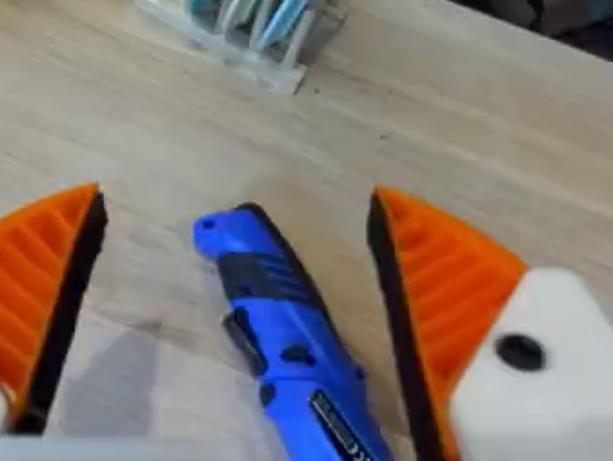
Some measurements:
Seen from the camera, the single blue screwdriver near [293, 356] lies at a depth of 33.9 cm.
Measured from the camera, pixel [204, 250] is 37.2 cm away.
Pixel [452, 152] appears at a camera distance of 46.1 cm.
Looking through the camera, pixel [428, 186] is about 44.6 cm away.
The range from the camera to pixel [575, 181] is 47.7 cm.
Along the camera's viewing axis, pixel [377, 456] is 32.7 cm out.
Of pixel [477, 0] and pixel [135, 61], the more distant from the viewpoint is pixel [477, 0].
